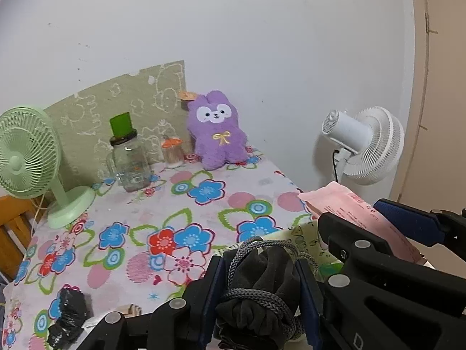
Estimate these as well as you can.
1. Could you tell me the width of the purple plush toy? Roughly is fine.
Something like 5 inches.
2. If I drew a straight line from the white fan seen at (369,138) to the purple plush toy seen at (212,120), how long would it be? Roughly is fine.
About 19 inches apart.
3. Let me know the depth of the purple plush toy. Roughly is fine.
Roughly 20 inches.
